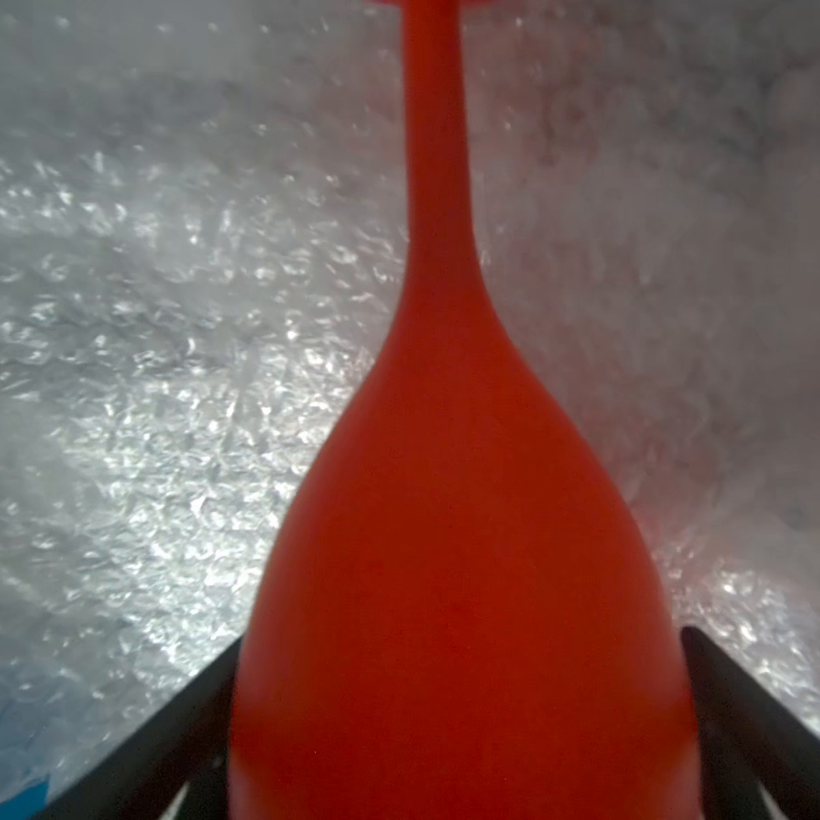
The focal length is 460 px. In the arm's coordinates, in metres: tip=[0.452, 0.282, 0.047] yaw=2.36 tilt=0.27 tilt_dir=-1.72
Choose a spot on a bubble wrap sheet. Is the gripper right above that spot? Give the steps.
Bubble wrap sheet: at (813, 212)
Spot straight below the gripper: (500, 554)
Offset right in the picture ≈ 0.066 m
Offset up in the picture ≈ 0.084 m
Picture right, in the arm's axes = (cos(yaw), sin(yaw)) = (cos(2.36), sin(2.36)) = (-0.710, 0.704)
Picture up, in the arm's axes = (-sin(yaw), cos(yaw)) = (-0.704, -0.710)
Move = offset right × picture right + offset up × picture up = 0.066 × (-0.710, 0.704) + 0.084 × (-0.704, -0.710) = (-0.106, -0.013) m
New position = tip + move = (0.452, 0.282) + (-0.106, -0.013) = (0.346, 0.269) m
Length of the move = √((-0.106)² + (-0.013)²) = 0.107 m
Lined up (within 0.02 m)? 0.107 ≥ 0.02, so no
